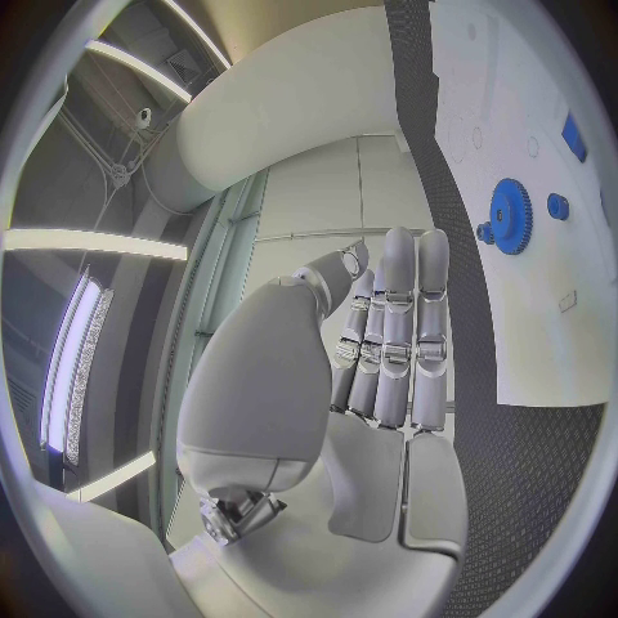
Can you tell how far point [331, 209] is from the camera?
1238 mm
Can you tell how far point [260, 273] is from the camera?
1252 mm
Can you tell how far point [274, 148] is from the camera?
1158 mm
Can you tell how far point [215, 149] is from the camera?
1109 mm
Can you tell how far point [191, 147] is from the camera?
1045 mm
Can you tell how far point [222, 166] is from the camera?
1264 mm
